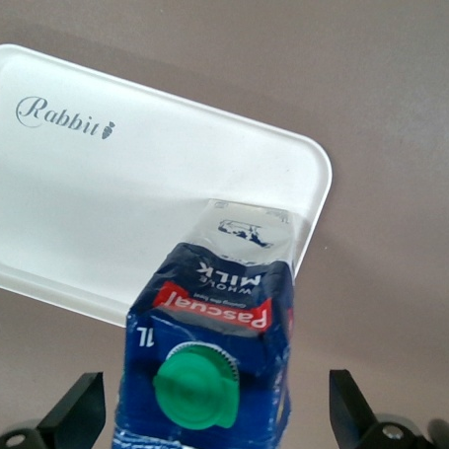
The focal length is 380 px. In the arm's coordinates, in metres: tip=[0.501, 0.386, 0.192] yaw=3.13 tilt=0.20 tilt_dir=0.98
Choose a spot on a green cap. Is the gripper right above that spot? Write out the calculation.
Green cap: pixel (194, 392)
Going straight down, the gripper lands at: (217, 377)
Gap right in the image ≈ -0.004 m
Gap up in the image ≈ 0.011 m, after correcting for the viewing angle (in raw pixels, the point is below the landing spot)
Image right, in the arm's axes = (cos(yaw), sin(yaw)) = (cos(3.13), sin(3.13)) = (-1.000, 0.012)
Image up, in the arm's axes = (-sin(yaw), cos(yaw)) = (-0.012, -1.000)
Move = gap right · image right + gap up · image up = -0.004 · (-1.000, 0.012) + 0.011 · (-0.012, -1.000) = (0.004, -0.011) m
New position = tip + move = (0.501, 0.386) + (0.004, -0.011) = (0.505, 0.375) m
Distance to move = √(0.004² + (-0.011)²) = 0.012 m
Lined up (within 0.02 m)? 0.012 < 0.02, so yes
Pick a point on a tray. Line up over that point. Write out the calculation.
Tray: pixel (140, 196)
Going straight down, the gripper lands at: (217, 377)
Gap right in the image ≈ -0.098 m
Gap up in the image ≈ 0.045 m
Image right, in the arm's axes = (cos(yaw), sin(yaw)) = (cos(3.13), sin(3.13)) = (-1.000, 0.012)
Image up, in the arm's axes = (-sin(yaw), cos(yaw)) = (-0.012, -1.000)
Move = gap right · image right + gap up · image up = -0.098 · (-1.000, 0.012) + 0.045 · (-0.012, -1.000) = (0.097, -0.046) m
New position = tip + move = (0.501, 0.386) + (0.097, -0.046) = (0.598, 0.340) m
Distance to move = √(0.097² + (-0.046)²) = 0.107 m
Lined up before moving (within 0.02 m)? 0.107 ≥ 0.02, so no
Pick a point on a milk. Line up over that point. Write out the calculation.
Milk: pixel (209, 345)
Going straight down, the gripper lands at: (217, 377)
Gap right in the image ≈ 0.001 m
Gap up in the image ≈ 0.025 m
Image right, in the arm's axes = (cos(yaw), sin(yaw)) = (cos(3.13), sin(3.13)) = (-1.000, 0.012)
Image up, in the arm's axes = (-sin(yaw), cos(yaw)) = (-0.012, -1.000)
Move = gap right · image right + gap up · image up = 0.001 · (-1.000, 0.012) + 0.025 · (-0.012, -1.000) = (-0.001, -0.025) m
New position = tip + move = (0.501, 0.386) + (-0.001, -0.025) = (0.500, 0.361) m
Distance to move = √((-0.001)² + (-0.025)²) = 0.025 m
Lined up before moving (within 0.02 m)? 0.025 ≥ 0.02, so no
